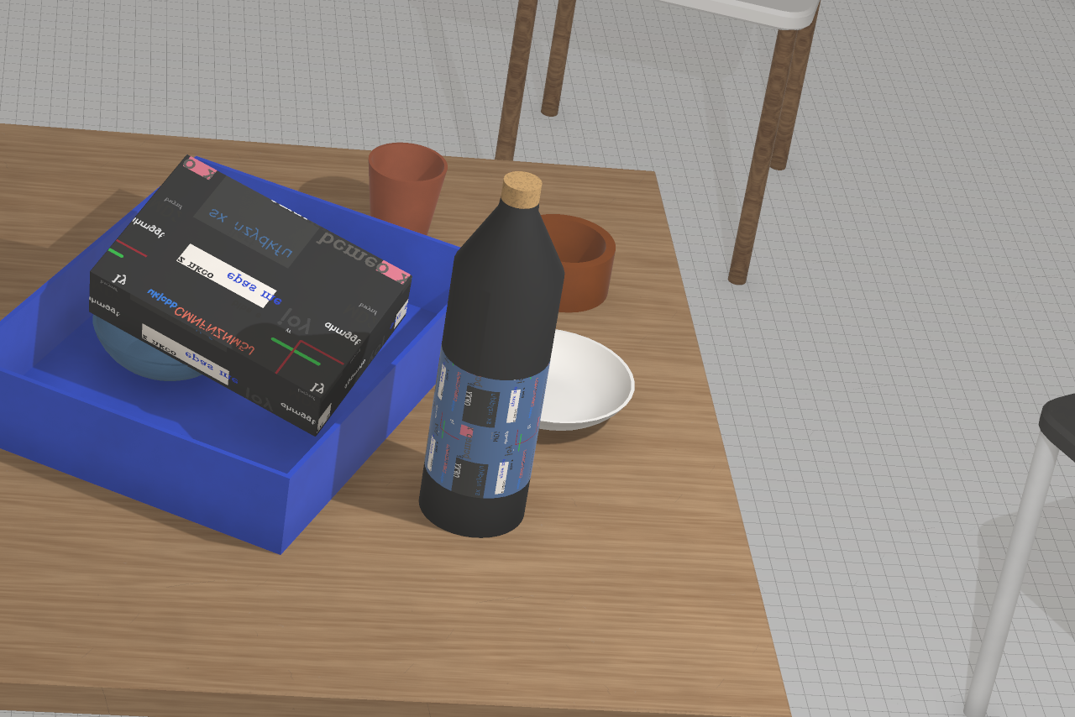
Between the surface at [404, 164] and the cup near [406, 184], the distance is 0.07 m.
Between the surface at [39, 462] and the bottle near [493, 368], the distance is 0.39 m.
Between the box near [249, 294] and the surface at [455, 149], the distance is 2.38 m.
Between the surface at [166, 210] and the surface at [568, 34], the distance is 2.44 m.
Between the surface at [127, 385] and the surface at [610, 709], the distance is 0.54 m.
